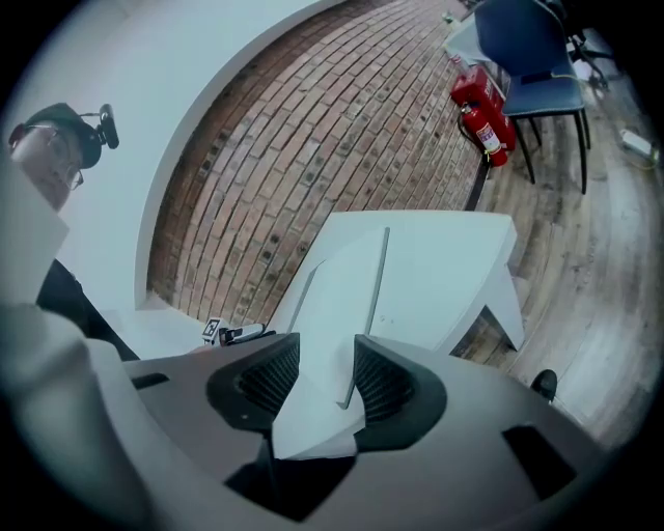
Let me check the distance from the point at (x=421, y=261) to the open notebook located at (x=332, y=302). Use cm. approx 14.1 cm
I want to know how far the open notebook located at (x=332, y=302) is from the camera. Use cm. 22.9 cm or so.
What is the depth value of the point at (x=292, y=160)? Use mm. The point at (x=292, y=160) sits about 547 mm away.
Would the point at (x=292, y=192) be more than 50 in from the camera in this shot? nope
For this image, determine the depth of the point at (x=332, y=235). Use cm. The camera is 42.0 cm from the point at (x=332, y=235).
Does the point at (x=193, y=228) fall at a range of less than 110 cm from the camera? yep
